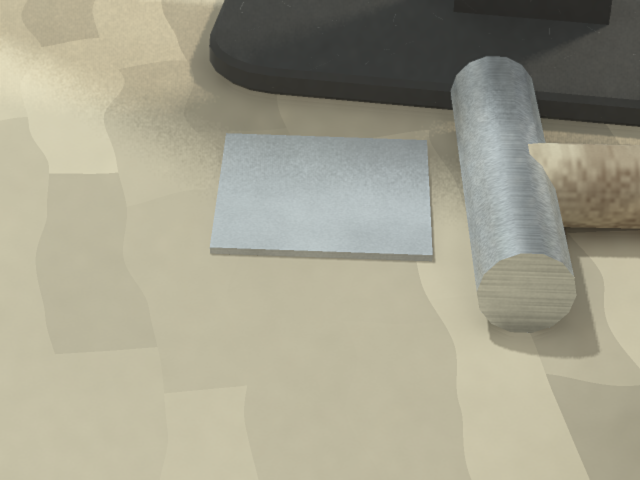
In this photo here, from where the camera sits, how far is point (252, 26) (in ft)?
1.913

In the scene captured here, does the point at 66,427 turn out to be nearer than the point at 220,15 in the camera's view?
Yes

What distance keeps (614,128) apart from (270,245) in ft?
0.440

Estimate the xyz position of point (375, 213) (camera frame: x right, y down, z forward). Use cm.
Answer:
(1.7, -0.8, 50.1)

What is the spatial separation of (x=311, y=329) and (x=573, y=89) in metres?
0.147

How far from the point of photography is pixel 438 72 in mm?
559

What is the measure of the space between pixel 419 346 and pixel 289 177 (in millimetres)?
88

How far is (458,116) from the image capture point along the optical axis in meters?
0.521

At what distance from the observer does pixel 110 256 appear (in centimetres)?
48.4

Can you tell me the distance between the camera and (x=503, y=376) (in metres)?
0.443

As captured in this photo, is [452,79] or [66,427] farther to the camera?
[452,79]

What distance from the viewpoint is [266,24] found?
58.5cm

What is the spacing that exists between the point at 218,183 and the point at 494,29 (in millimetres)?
128

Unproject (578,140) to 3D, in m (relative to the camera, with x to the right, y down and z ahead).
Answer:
(0.084, -0.032, 0.544)

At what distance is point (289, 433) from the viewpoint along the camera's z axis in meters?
0.422

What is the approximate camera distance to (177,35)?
0.598 m

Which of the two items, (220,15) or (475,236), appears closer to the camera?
(475,236)
